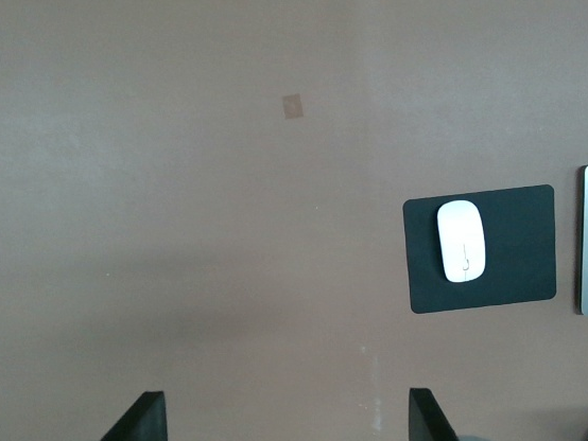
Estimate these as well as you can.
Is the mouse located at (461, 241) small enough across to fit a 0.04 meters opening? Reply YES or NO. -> NO.
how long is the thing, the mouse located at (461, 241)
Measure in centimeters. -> 11.2
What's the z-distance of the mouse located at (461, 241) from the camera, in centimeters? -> 55.0
